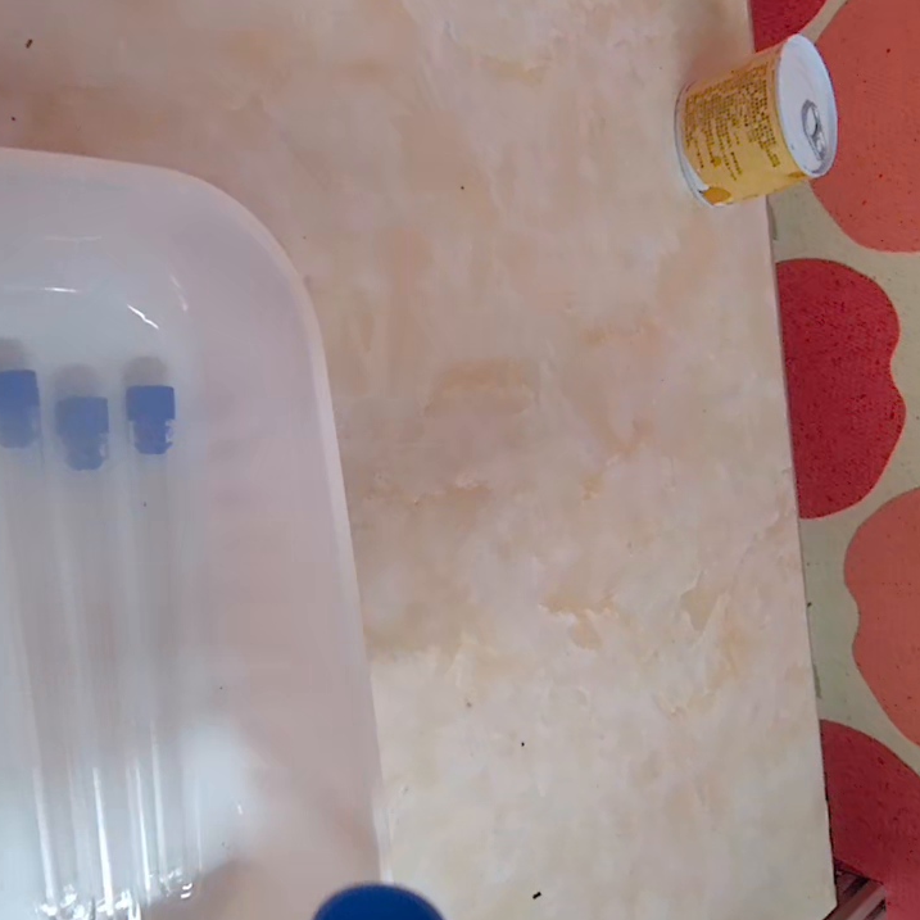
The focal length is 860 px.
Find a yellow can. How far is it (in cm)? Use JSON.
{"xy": [753, 122], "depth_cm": 49.0}
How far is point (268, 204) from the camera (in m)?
0.332
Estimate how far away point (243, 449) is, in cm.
28.7
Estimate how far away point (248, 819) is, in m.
0.305
